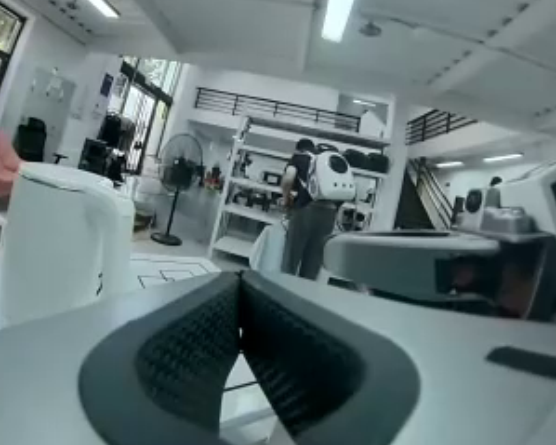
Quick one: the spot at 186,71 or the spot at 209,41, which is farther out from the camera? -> spot at 186,71
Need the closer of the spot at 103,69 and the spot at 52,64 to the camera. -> spot at 52,64
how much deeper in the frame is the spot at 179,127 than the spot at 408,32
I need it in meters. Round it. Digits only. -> 2.4
